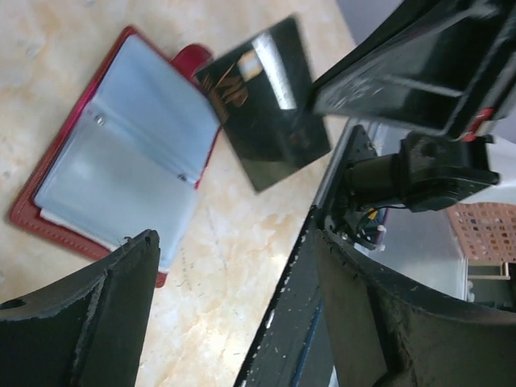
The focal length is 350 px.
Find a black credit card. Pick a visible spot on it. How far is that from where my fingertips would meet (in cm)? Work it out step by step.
Where the fingertips would meet: pixel (236, 238), depth: about 14.9 cm
Black credit card: pixel (264, 106), depth: about 17.4 cm
Forward = object depth - fingertip depth = 17.4 - 14.9 = 2.5 cm
Right of the fingertips: about 1.4 cm
Down from the fingertips: about -6.3 cm
Straight-line distance = sqrt(forward^2 + right^2 + down^2) = sqrt(2.5^2 + 1.4^2 + (-6.3)^2) = 6.9 cm
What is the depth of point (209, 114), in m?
0.28
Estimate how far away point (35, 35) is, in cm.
20.2
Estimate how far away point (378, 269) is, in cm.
10.0
